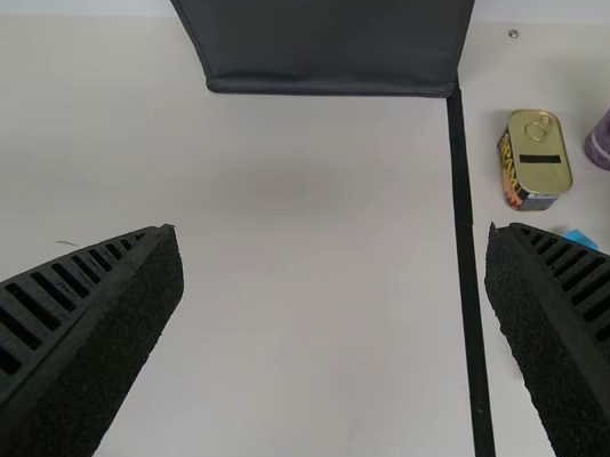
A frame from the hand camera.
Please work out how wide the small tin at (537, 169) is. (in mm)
63 mm
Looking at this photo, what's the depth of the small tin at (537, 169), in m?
0.451 m
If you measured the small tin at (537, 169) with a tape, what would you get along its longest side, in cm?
10.9 cm
